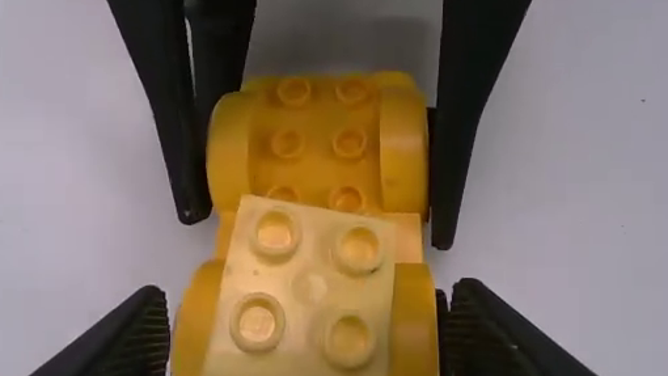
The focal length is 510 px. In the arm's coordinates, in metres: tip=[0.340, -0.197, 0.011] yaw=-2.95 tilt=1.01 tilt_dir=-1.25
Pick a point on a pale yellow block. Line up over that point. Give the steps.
Pale yellow block: pixel (300, 311)
Spot straight below the gripper: (309, 311)
Offset right in the picture ≈ 0.000 m
Offset up in the picture ≈ -0.001 m
Picture right, in the arm's axes = (cos(yaw), sin(yaw)) = (cos(-2.95), sin(-2.95)) = (-0.982, -0.190)
Picture up, in the arm's axes = (-sin(yaw), cos(yaw)) = (0.190, -0.982)
Move = offset right × picture right + offset up × picture up = 0.000 × (-0.982, -0.190) + (-0.001) × (0.190, -0.982) = (0.000, 0.001) m
Target = tip + move = (0.340, -0.197) + (0.000, 0.001) = (0.340, -0.196) m
Distance to move = √(0.000² + 0.001²) = 0.001 m
Lined up before the move (within 0.02 m)? 0.001 < 0.02, so yes
